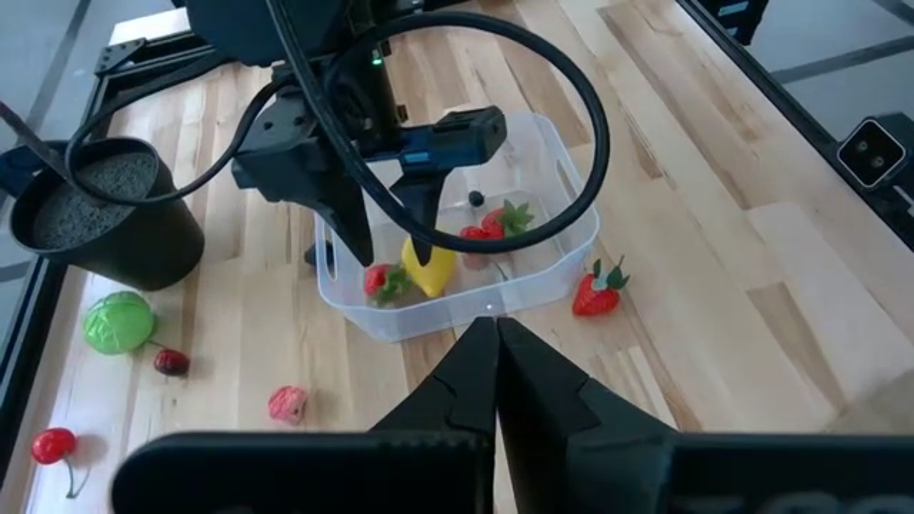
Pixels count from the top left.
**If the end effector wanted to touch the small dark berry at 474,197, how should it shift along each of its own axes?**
right by 0.1 inches / down by 1.3 inches / forward by 12.6 inches

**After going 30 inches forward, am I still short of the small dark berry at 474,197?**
no

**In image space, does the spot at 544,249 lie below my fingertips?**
no

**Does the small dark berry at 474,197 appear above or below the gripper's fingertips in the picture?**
above

